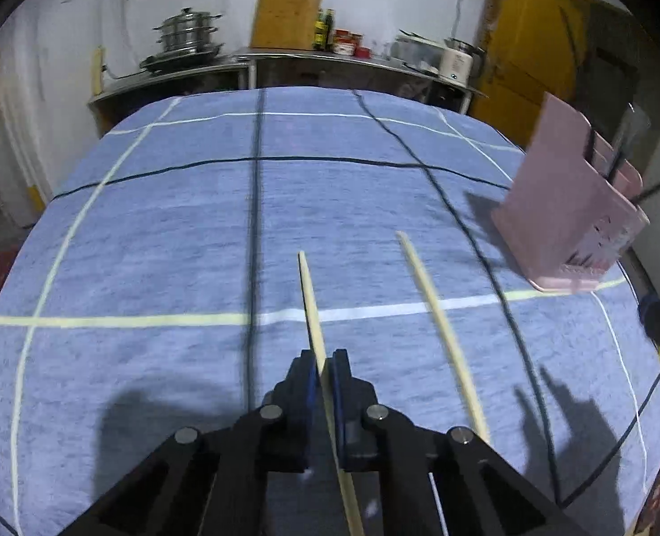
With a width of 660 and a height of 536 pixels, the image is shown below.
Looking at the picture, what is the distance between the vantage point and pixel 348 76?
3.922 ft

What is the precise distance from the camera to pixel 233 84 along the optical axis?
0.90 meters

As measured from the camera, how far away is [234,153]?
0.779 feet

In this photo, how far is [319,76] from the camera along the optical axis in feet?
3.86

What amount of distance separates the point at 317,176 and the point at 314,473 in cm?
20.8

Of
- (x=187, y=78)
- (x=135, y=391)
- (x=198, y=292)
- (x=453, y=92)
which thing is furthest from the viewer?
(x=453, y=92)

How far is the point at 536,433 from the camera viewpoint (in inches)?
4.06

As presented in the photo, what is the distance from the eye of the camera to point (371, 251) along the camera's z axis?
0.17 metres

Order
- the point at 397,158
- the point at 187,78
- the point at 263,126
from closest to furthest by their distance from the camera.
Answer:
the point at 397,158 < the point at 263,126 < the point at 187,78

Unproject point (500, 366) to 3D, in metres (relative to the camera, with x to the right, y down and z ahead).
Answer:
(0.100, 0.055, 0.130)

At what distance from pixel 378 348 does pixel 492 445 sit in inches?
3.28

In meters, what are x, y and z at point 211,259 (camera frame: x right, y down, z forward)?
(-0.070, -0.006, 0.153)

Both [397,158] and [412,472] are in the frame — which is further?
[397,158]

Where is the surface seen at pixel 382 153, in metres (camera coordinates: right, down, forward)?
(0.055, -0.120, 0.268)

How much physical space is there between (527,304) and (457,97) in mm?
1434

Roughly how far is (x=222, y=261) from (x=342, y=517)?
0.15 m

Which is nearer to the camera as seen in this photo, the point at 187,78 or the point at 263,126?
the point at 263,126

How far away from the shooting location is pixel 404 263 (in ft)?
0.56

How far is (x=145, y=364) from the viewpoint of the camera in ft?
0.35

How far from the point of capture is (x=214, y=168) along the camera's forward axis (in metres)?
0.22

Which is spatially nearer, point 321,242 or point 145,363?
point 145,363

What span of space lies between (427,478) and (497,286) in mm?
160

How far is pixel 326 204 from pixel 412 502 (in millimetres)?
186
